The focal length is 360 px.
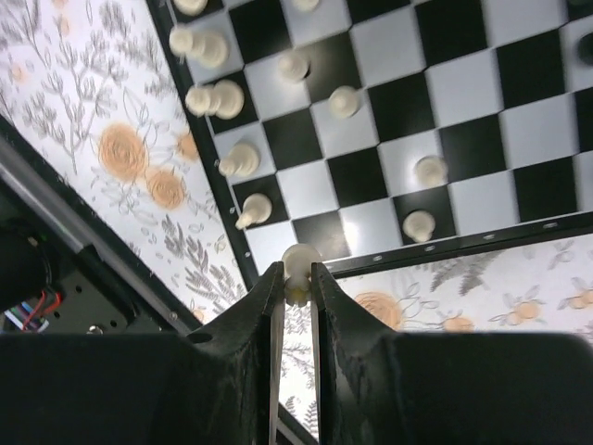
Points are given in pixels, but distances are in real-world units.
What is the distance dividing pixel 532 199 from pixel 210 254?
0.210 meters

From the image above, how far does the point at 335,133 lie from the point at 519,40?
0.100 m

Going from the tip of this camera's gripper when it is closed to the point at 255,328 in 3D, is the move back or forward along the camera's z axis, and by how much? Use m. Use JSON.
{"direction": "back", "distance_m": 0.068}

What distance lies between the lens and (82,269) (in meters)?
0.293

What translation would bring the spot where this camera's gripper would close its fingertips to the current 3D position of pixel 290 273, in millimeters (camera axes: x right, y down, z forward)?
(-2, 0, 1)

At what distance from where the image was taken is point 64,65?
250 mm

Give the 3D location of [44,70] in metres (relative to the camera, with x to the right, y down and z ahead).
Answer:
(-0.182, -0.110, 0.254)

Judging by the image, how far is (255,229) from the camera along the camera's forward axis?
0.782 ft

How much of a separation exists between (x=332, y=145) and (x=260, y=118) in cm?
4.5

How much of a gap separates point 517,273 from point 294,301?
16.1cm

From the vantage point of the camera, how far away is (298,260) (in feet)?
0.502

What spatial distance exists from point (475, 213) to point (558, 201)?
0.042 m

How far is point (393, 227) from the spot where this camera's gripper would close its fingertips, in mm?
92

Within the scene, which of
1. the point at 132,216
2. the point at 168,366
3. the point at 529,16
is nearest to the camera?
the point at 168,366

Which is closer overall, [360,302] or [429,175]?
[429,175]

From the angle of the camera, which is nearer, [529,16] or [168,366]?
[168,366]

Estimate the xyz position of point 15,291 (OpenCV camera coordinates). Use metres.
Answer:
(-0.212, 0.048, 0.267)

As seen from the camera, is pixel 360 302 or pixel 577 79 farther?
pixel 360 302

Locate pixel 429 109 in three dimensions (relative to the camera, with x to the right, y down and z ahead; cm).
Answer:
(6.9, -6.3, 19.4)

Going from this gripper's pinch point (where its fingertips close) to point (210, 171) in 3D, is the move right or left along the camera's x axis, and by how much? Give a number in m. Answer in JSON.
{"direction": "left", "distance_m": 0.056}

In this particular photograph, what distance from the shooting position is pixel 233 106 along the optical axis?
0.679 feet

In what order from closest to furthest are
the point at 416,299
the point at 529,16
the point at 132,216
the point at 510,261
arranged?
the point at 529,16, the point at 510,261, the point at 416,299, the point at 132,216

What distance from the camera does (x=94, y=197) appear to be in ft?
0.911

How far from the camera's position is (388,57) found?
0.190 m

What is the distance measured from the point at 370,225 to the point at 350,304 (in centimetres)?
12.8

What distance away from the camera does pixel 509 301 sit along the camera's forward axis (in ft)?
0.767

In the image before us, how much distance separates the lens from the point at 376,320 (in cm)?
8.8
